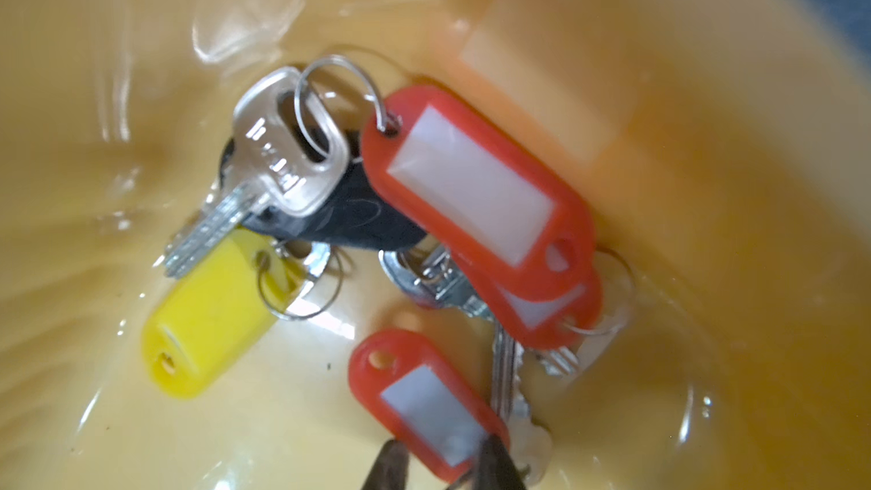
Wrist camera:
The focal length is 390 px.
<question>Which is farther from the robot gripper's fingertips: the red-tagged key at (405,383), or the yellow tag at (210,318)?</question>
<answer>the yellow tag</answer>
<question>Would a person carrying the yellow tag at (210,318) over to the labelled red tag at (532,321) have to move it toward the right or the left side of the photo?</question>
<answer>right</answer>
